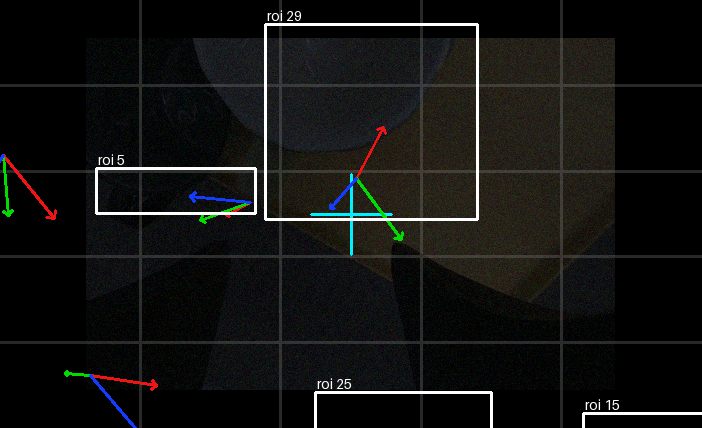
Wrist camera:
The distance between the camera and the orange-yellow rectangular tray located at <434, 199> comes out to twenty-three centimetres.
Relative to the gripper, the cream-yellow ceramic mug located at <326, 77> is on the right.
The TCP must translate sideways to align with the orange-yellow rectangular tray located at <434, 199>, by nine centimetres right.
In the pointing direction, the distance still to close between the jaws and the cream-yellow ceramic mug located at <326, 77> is eleven centimetres.
